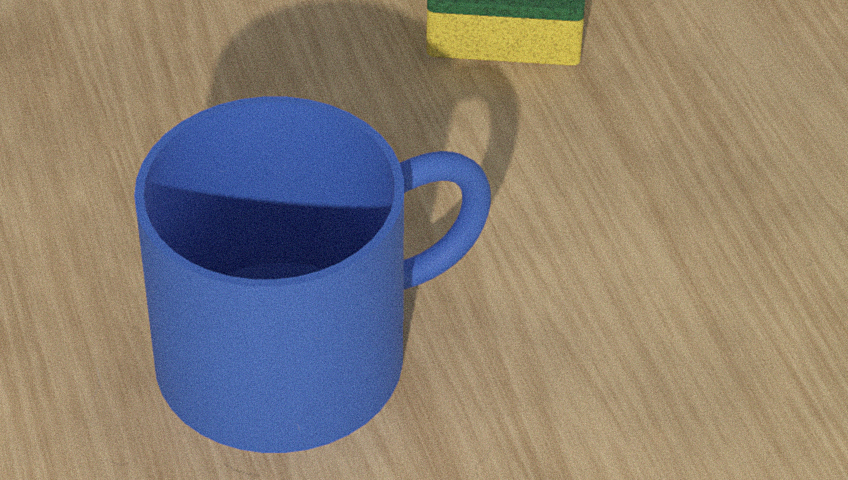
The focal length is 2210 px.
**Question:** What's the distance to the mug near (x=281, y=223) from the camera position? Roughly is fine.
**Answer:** 775 millimeters

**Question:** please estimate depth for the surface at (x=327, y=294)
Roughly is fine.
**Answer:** 686 millimeters

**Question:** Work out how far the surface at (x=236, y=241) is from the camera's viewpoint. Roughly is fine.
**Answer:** 777 millimeters

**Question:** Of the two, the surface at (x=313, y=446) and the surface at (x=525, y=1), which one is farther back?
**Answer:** The surface at (x=525, y=1)

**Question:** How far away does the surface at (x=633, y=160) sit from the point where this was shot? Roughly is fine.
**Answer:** 834 millimeters

